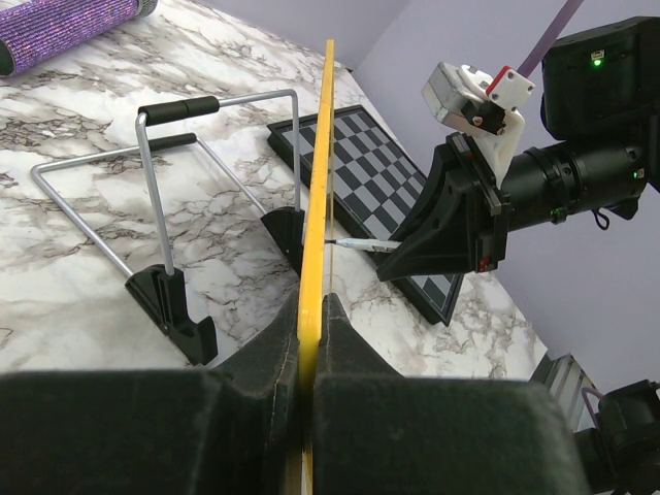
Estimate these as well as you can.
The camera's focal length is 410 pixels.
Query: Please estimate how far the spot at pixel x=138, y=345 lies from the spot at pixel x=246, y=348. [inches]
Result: About 7.4 inches.
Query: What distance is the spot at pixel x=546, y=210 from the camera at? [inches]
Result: Somewhere near 11.6 inches.
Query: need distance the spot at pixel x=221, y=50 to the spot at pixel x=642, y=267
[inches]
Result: My estimate is 28.6 inches.
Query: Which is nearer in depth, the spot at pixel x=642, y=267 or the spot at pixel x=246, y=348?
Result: Going with the spot at pixel x=246, y=348.
